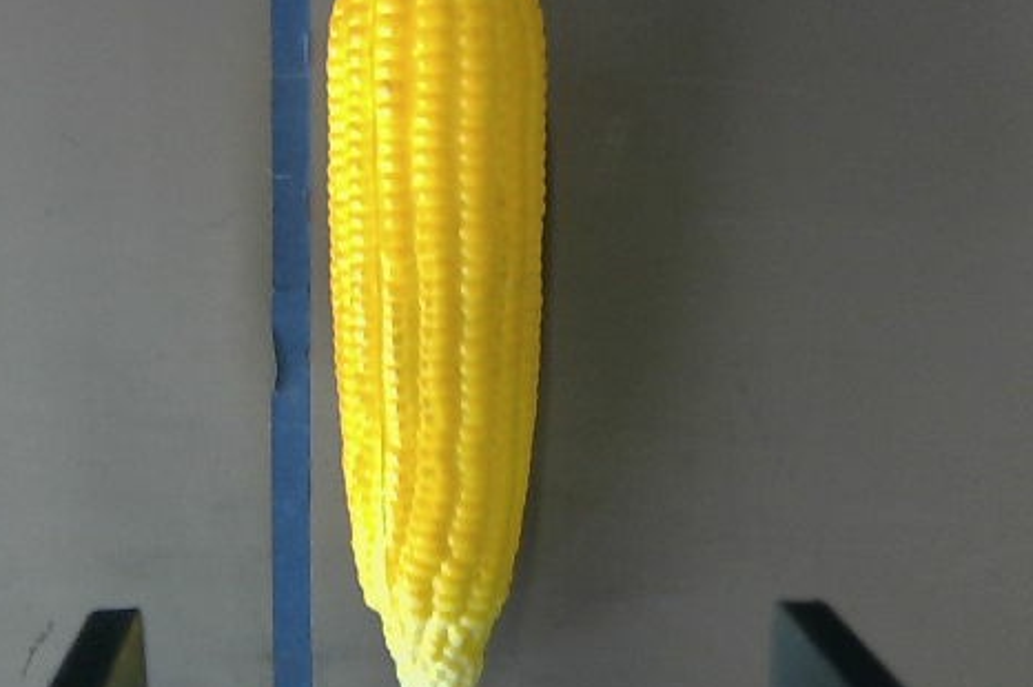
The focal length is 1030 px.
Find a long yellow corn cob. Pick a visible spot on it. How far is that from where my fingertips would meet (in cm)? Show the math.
Where the fingertips would meet: at (448, 628), depth ~ 16.0 cm
Long yellow corn cob: at (435, 25), depth ~ 22.2 cm
Ahead = object depth - fingertip depth = 22.2 - 16.0 = 6.2 cm
Right of the fingertips ~ 0.2 cm
Down from the fingertips ~ -10.8 cm
Straight-line distance = sqrt(ahead**2 + right**2 + down**2) = sqrt(6.2**2 + 0.2**2 + (-10.8)**2) = 12.5 cm
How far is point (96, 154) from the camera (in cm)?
26.6
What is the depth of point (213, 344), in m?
0.271
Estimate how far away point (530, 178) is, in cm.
23.4
